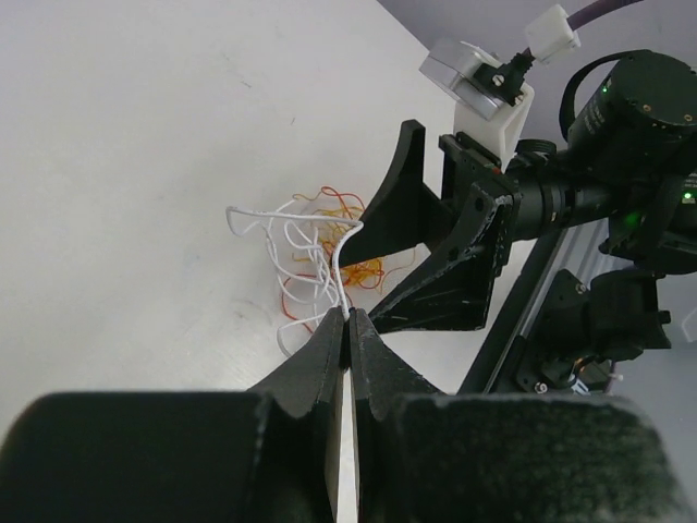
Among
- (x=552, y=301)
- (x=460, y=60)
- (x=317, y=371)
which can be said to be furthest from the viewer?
(x=552, y=301)

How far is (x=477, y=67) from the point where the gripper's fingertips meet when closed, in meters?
0.157

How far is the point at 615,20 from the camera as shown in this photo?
0.546 m

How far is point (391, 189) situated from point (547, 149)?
108mm

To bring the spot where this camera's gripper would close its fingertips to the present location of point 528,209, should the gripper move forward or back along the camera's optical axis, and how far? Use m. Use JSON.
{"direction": "forward", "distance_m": 0.120}

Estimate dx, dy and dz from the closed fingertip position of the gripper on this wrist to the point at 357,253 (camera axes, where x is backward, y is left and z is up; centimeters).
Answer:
(-18.8, -0.7, 2.9)

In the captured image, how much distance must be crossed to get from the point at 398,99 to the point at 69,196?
16.40 inches

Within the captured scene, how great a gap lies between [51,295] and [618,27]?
2.336ft

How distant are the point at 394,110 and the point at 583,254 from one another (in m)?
0.351

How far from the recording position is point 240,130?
1.559ft

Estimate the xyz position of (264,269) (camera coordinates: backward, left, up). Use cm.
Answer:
(-43.3, 8.8, -0.2)

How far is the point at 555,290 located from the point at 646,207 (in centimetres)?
32.9

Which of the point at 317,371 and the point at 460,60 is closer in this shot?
the point at 317,371

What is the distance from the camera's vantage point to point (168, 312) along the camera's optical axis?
38.4cm

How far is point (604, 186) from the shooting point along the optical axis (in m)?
0.270

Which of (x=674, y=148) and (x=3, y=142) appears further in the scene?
(x=3, y=142)

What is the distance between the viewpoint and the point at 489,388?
0.496 m

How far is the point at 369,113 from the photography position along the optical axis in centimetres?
56.0

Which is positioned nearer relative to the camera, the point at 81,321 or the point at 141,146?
the point at 81,321

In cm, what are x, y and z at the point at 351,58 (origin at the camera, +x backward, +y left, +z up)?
(-58.2, 0.1, 28.7)

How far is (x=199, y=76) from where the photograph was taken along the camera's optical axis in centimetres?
47.8

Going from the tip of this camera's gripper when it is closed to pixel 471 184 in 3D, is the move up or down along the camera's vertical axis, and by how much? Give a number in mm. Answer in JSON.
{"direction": "up", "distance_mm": 66}

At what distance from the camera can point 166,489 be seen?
29mm

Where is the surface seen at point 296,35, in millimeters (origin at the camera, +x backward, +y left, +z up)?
(-557, 72, 305)

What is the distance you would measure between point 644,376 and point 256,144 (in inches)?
24.03

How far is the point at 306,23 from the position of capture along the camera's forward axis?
0.572 meters

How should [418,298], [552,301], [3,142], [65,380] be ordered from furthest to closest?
1. [552,301]
2. [3,142]
3. [65,380]
4. [418,298]
